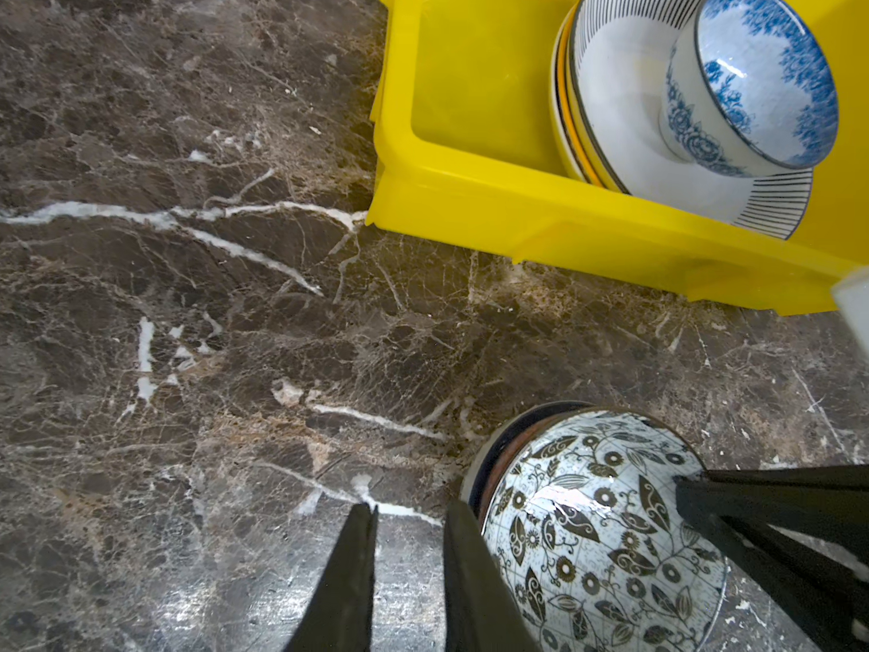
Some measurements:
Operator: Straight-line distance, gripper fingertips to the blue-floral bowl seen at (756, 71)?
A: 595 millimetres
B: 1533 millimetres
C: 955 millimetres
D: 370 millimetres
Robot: D
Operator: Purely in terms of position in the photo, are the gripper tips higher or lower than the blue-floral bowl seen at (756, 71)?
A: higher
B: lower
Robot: B
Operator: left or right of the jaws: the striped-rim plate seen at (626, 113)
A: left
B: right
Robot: B
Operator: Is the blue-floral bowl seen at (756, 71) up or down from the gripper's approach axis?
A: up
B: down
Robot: A
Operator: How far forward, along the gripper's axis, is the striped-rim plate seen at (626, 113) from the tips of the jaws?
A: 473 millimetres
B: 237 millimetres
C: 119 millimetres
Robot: B
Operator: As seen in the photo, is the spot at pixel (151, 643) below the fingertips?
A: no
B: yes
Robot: B
